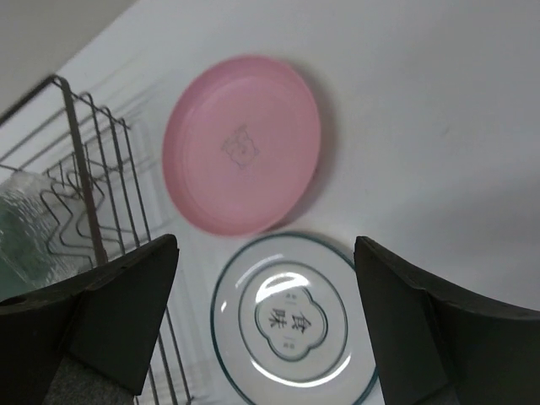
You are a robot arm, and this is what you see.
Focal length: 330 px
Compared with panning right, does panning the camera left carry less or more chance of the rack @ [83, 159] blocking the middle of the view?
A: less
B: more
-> B
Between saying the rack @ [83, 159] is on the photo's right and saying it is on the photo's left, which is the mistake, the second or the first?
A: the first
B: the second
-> A
